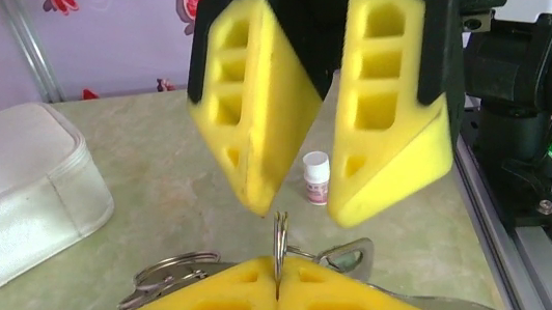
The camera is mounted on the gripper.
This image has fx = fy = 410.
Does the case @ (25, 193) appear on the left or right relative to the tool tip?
left
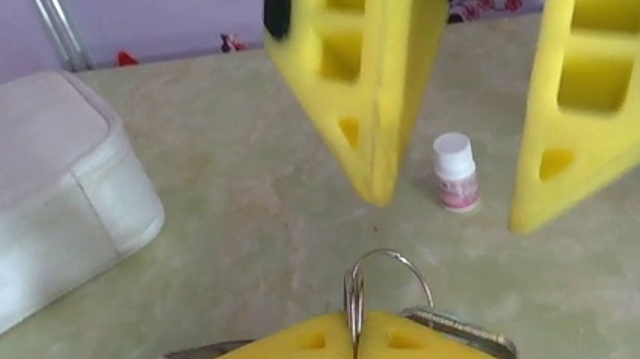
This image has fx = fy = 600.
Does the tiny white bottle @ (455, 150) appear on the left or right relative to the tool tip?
right
